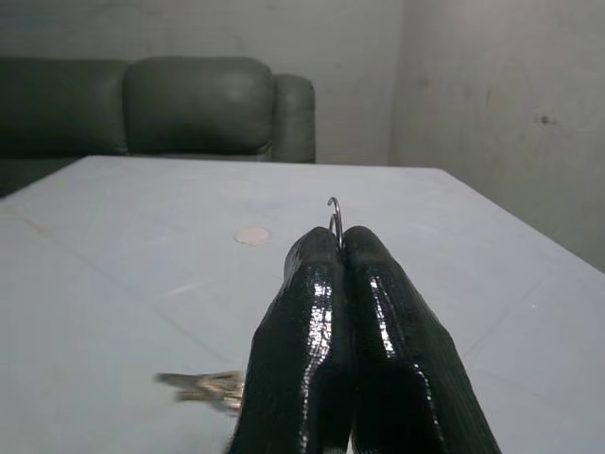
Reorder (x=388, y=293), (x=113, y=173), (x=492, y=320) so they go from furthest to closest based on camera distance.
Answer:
(x=113, y=173), (x=492, y=320), (x=388, y=293)

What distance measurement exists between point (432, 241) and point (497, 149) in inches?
21.04

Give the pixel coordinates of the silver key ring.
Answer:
(334, 217)

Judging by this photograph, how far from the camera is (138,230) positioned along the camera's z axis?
19.61 inches

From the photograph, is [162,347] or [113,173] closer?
[162,347]

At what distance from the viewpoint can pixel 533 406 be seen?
250mm

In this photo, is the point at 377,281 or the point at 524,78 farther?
the point at 524,78

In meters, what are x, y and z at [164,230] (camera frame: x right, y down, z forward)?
(-0.177, 0.012, 0.500)

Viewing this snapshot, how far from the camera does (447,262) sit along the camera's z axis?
0.435 metres

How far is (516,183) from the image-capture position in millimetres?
835

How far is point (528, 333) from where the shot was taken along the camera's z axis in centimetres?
31.9

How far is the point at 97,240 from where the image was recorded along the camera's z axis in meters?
0.467

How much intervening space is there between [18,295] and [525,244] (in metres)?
0.563

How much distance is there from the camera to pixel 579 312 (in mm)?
349

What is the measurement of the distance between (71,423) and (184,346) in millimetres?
84

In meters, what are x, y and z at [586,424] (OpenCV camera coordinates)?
(0.176, 0.125, 0.239)

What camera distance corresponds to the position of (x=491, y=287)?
0.387 m

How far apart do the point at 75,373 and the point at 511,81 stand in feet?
3.116
